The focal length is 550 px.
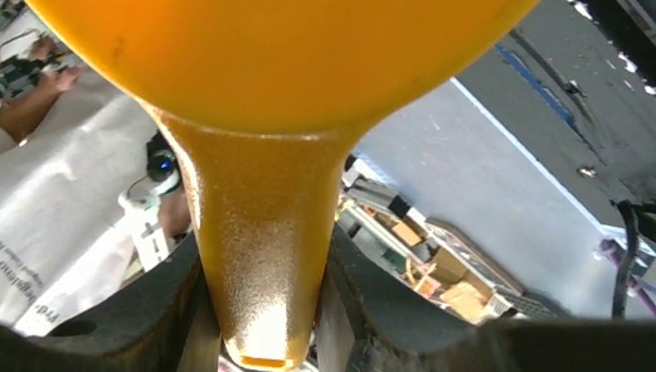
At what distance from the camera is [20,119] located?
90.2cm

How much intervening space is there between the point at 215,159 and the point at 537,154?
0.334 meters

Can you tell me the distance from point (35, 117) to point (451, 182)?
740 mm

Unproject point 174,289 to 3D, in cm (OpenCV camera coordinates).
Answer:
(-2.8, 1.8, 9.7)

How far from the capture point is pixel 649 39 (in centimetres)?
23.0

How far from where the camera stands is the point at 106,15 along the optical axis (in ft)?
0.170

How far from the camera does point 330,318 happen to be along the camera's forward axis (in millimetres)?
105

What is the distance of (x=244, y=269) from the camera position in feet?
0.313

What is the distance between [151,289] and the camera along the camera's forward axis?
0.098 metres

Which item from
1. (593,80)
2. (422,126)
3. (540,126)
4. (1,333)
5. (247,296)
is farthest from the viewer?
(422,126)

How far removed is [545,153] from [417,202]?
393mm

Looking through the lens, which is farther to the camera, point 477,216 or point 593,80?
point 477,216

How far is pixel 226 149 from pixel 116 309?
0.031m

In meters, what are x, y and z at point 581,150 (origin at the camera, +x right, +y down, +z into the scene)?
(0.142, -0.021, 0.323)

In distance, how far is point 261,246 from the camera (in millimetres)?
88

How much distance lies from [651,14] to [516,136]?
0.147 metres

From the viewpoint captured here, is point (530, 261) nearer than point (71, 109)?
Yes

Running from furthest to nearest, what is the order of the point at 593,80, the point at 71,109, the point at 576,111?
the point at 71,109, the point at 576,111, the point at 593,80

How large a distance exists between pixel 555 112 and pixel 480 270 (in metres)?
0.513

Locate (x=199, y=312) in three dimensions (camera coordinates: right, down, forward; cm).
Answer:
(-2.5, 2.4, 10.3)

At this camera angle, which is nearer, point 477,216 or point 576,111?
point 576,111

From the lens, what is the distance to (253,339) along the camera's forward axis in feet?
0.394

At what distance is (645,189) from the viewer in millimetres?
323
